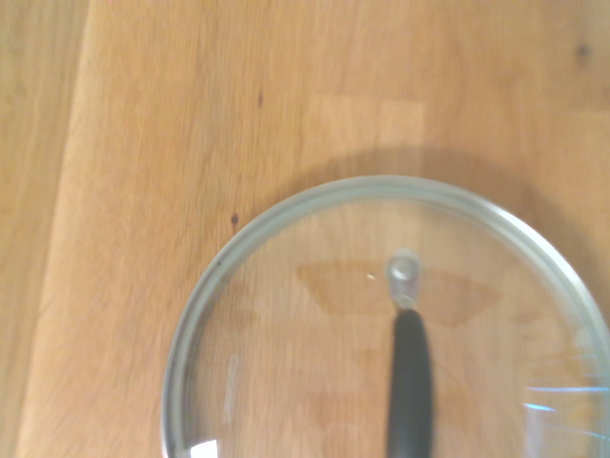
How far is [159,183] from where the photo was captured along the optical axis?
9.56 inches

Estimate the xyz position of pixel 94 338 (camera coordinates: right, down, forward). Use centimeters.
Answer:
(-8.5, 4.6, 23.3)

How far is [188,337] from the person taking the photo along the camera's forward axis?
232 millimetres

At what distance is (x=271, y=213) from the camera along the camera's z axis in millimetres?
237

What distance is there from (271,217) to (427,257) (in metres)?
0.066

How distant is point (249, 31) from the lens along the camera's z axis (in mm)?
253

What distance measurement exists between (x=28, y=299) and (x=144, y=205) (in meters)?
0.059

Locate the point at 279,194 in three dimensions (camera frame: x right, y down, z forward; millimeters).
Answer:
(-11, -12, 241)

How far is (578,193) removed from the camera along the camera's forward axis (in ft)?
0.785

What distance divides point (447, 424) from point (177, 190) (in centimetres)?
14.4

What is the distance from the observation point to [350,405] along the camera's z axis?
0.755 feet

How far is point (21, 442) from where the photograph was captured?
22.9cm

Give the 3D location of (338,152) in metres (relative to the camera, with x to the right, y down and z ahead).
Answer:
(0.014, -0.030, 0.243)

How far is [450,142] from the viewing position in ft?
0.797

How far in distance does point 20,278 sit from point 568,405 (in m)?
0.224

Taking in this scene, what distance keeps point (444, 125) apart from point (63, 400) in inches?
7.51

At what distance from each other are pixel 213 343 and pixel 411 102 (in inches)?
5.10

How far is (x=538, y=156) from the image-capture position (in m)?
0.241
